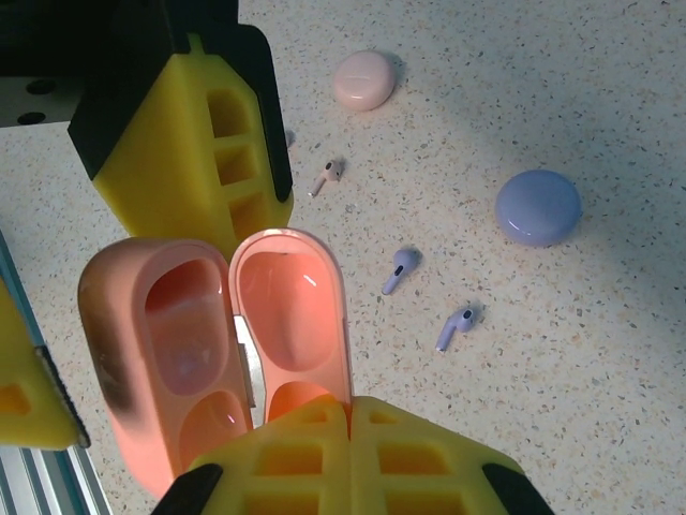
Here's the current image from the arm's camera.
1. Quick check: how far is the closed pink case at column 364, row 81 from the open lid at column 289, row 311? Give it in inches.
Roughly 11 in.
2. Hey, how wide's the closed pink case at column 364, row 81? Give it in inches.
Roughly 2 in.
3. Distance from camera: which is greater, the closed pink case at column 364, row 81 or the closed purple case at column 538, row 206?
The closed pink case.
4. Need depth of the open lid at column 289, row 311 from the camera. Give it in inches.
Roughly 3 in.
